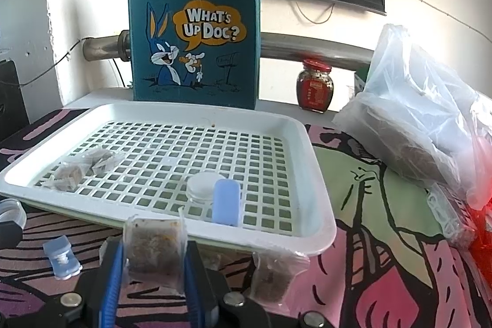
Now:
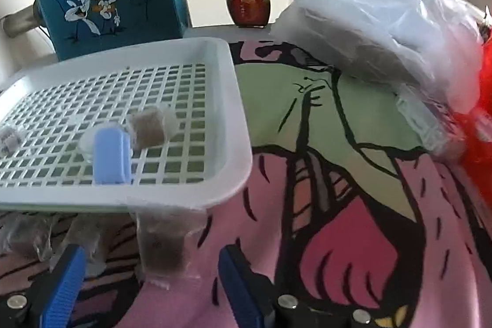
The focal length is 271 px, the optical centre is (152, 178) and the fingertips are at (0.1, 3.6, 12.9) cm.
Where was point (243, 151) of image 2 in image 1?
[330, 219]
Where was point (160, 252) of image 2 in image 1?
[270, 286]
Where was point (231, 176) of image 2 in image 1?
[324, 236]
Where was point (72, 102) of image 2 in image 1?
[162, 144]
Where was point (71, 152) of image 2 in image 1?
[172, 191]
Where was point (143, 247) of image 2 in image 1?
[257, 280]
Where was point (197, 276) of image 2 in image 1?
[287, 309]
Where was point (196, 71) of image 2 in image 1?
[275, 145]
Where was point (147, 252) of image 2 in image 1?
[259, 285]
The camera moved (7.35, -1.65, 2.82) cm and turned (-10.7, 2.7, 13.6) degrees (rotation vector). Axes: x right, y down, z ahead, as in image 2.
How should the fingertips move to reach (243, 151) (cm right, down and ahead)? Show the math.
Match in image 1: (330, 219)
Lens distortion: too large to triangulate
Depth by eye ≈ 14.6 cm
Right of the camera ≈ 5.1 cm
Down from the camera ≈ -1.5 cm
From the fingertips = (right, down, depth) - fingertips = (5.1, -1.5, 14.6) - (0.1, 3.6, 12.9) = (5.0, -5.1, 1.7) cm
Between the fingers? no
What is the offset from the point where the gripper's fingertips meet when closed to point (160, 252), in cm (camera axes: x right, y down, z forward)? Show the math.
Match in image 1: (270, 286)
Lens distortion: too large to triangulate
Depth by eye ≈ 13.3 cm
Right of the camera = (x - centre x) · depth / focal length = (160 - 152) · 13.3 / 271 = 0.4 cm
Down from the camera = (y - centre y) · depth / focal length = (252 - 178) · 13.3 / 271 = 3.6 cm
From the fingertips = (right, down, depth) - fingertips = (0.4, 3.6, 13.3) - (0.1, 3.6, 12.9) = (0.3, 0.0, 0.4) cm
Between the fingers? yes
